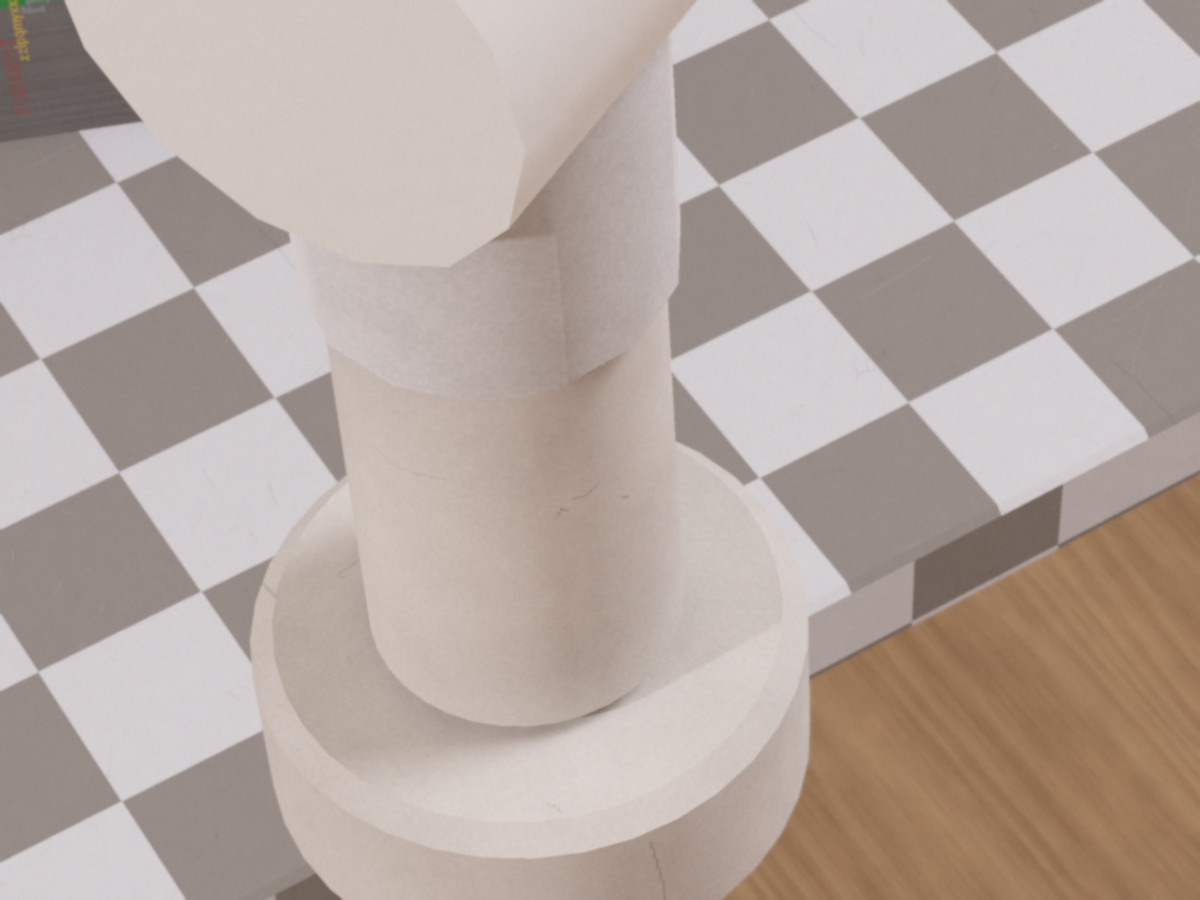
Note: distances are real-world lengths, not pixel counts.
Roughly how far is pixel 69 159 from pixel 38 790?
19.2 cm

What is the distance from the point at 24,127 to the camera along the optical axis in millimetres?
1005

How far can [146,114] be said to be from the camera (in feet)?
1.595

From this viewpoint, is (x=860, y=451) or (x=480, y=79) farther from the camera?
(x=860, y=451)

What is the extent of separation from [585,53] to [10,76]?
558 millimetres

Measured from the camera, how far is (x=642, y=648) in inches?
22.65

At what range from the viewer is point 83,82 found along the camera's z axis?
3.268 ft

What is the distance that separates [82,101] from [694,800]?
472mm

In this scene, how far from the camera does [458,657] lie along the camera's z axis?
56.6 centimetres

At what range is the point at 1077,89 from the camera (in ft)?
3.297

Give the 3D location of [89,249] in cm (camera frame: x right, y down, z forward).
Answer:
(-12.6, -5.0, 98.3)

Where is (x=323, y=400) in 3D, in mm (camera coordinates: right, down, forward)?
(-66, -12, 950)

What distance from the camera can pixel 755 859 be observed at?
59.8cm

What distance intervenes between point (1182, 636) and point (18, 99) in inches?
45.23

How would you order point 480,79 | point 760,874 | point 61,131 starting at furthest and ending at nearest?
point 760,874
point 61,131
point 480,79

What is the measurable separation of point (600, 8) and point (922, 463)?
485 mm

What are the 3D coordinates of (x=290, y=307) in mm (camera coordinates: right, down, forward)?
(-76, -35, 969)

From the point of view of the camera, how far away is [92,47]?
0.482m

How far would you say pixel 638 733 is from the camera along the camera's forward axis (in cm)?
57.8

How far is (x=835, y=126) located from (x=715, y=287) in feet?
0.202

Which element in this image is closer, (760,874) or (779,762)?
(779,762)

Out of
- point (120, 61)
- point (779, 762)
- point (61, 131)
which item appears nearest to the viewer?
point (120, 61)

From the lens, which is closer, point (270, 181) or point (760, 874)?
point (270, 181)
